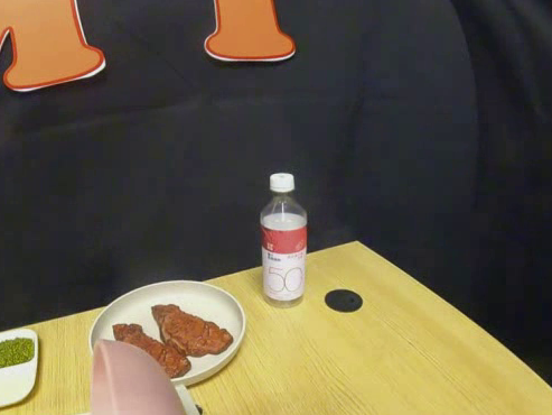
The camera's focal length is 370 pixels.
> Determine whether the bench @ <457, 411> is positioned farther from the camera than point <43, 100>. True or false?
false
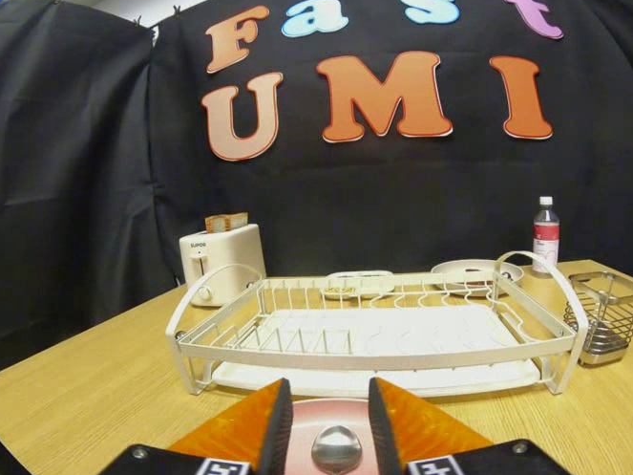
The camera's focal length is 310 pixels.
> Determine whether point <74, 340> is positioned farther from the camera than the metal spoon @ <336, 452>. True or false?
true
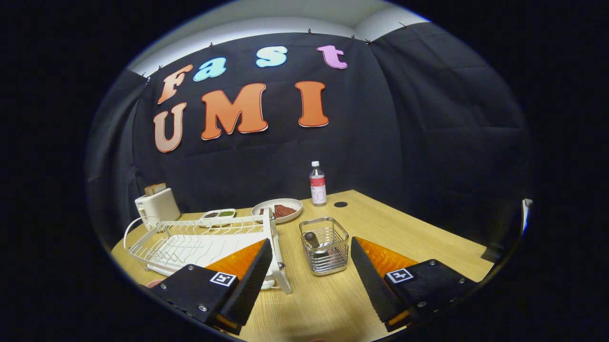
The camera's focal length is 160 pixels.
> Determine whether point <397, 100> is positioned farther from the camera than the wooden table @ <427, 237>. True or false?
true
